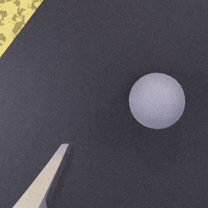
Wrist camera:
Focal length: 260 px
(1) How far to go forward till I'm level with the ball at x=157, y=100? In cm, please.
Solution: Roughly 5.8cm ahead of the tips.
